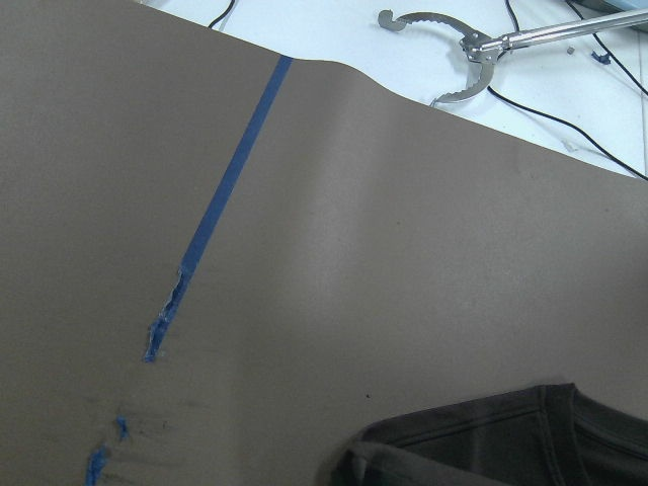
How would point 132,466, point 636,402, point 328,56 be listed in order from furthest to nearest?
point 328,56 > point 636,402 > point 132,466

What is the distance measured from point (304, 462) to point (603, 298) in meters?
0.239

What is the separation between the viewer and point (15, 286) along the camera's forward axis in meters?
0.272

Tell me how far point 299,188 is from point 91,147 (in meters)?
0.143

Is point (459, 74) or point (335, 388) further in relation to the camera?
point (459, 74)

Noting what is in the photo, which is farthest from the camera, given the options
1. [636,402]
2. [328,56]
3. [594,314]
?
[328,56]

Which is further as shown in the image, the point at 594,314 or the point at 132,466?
the point at 594,314

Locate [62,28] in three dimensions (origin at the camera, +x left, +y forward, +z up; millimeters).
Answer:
(199, 357, 165)

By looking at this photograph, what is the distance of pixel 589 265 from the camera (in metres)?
0.346

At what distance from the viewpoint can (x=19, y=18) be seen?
0.355 m

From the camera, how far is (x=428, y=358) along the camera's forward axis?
0.295 meters

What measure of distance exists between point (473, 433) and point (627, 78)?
559mm

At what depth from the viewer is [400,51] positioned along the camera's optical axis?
0.557 metres

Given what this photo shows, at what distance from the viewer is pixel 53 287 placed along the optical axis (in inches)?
10.83

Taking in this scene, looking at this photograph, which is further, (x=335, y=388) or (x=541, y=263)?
(x=541, y=263)

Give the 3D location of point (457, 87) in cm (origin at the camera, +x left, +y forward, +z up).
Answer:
(-15.4, 54.7, 18.4)

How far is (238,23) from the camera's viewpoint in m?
0.533

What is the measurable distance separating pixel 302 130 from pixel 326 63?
0.234 feet

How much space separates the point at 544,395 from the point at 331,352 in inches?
5.40

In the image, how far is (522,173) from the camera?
1.222 feet

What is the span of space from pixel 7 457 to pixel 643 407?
0.375 m

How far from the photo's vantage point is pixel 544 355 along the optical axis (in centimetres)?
31.0

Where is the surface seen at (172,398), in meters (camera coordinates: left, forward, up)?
(0.084, 0.260, -0.084)
